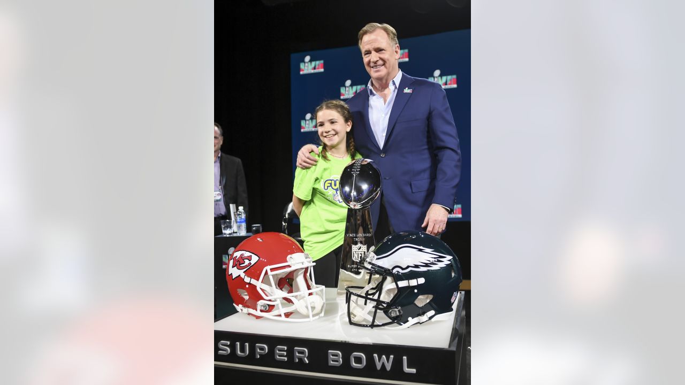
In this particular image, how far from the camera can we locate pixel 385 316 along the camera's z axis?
1.19 m

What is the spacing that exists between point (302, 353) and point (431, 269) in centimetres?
39

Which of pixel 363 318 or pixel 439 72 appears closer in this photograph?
pixel 363 318

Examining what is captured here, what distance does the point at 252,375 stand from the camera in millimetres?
1043

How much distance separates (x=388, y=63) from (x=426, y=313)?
3.97 feet

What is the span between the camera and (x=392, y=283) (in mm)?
1152

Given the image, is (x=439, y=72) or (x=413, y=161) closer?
(x=413, y=161)

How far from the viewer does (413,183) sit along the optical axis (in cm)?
184

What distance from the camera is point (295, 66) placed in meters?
2.71

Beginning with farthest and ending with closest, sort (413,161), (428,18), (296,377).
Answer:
1. (428,18)
2. (413,161)
3. (296,377)

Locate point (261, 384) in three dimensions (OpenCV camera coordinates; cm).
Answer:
(-19, 46, 104)

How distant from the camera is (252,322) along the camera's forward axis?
1.18m

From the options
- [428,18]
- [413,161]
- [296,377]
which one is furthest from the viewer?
[428,18]

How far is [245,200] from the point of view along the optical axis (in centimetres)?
288

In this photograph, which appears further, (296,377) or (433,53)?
(433,53)

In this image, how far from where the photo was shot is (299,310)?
46.9 inches

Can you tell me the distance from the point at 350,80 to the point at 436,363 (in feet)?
6.10

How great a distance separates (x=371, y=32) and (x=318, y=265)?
3.48ft

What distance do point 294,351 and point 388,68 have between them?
1347mm

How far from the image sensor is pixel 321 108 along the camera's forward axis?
6.35ft

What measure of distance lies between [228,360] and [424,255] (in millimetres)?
566

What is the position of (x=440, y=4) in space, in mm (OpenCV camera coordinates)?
(585, -1125, 2600)

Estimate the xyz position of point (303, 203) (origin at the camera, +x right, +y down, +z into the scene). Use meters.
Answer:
(-0.18, 0.05, 1.95)
